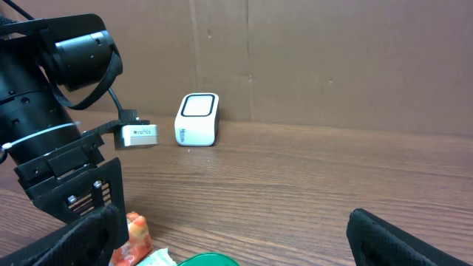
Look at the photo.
Check the distance from my fingertips to the orange pack at (x=135, y=247). I need it in cm. Format: JSON
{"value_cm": 23.2}

